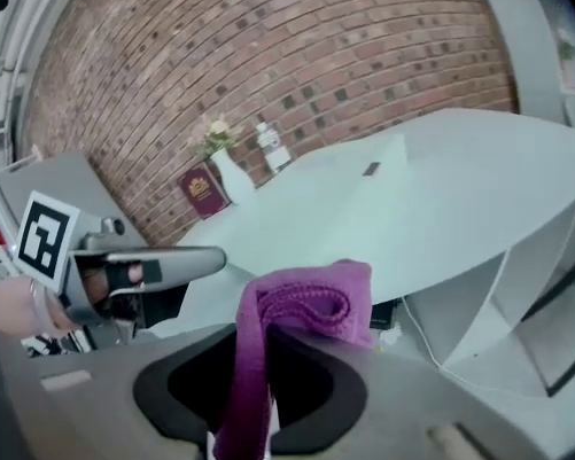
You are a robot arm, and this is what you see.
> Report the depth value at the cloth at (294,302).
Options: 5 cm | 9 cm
9 cm
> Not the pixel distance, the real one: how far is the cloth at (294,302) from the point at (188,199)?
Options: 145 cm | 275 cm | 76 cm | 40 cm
76 cm
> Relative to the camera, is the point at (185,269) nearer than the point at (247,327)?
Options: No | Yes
No
